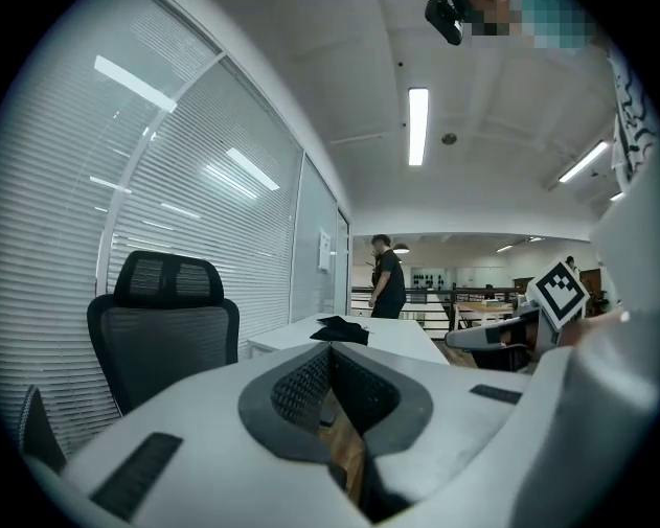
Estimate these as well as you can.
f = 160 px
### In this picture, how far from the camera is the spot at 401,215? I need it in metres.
The camera is 2.96 metres from the spot at 401,215.

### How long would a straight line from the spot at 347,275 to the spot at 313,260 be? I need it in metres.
Roughly 1.45 metres in a straight line.

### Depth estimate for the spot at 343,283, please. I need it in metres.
About 2.69 metres from the camera.

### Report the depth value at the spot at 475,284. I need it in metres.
The depth is 3.38 metres.

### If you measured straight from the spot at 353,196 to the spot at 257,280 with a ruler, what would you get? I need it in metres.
The distance is about 3.02 metres.

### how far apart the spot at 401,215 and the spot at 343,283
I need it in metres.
It comes to 1.80 metres.

